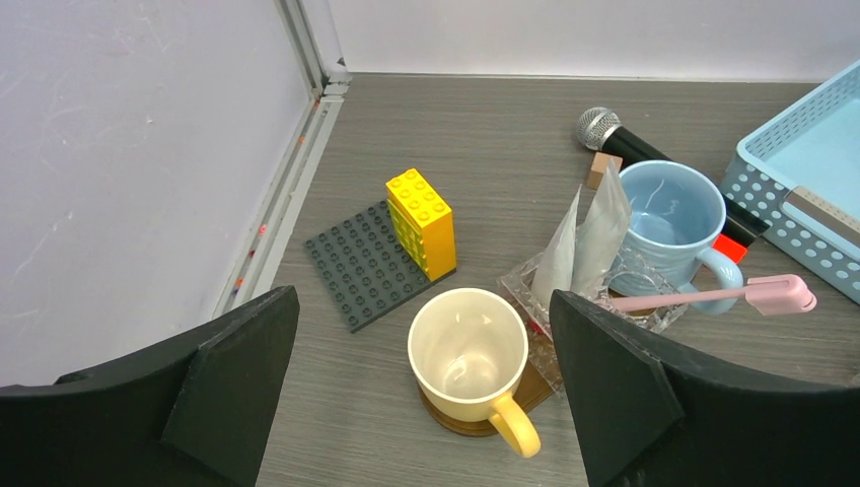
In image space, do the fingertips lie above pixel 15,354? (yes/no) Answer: Yes.
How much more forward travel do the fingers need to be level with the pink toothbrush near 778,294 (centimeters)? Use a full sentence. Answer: The approach depth from the fingertips to the pink toothbrush near 778,294 is about 5.2 centimeters.
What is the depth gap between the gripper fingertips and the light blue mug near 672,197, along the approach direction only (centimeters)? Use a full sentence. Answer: The along-axis distance from the fingertips to the light blue mug near 672,197 works out to 21.2 centimeters.
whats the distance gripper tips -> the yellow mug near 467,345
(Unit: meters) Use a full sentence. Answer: The straight-line distance between the gripper tips and the yellow mug near 467,345 is 0.232 meters.
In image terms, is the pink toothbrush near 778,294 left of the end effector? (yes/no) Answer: No
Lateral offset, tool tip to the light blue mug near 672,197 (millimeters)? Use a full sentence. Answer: Measured left/right from the fingertips, the light blue mug near 672,197 sits 230 millimeters to the right.
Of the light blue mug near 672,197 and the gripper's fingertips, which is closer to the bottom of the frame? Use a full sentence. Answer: The gripper's fingertips are nearer the bottom of the frame than the light blue mug near 672,197.
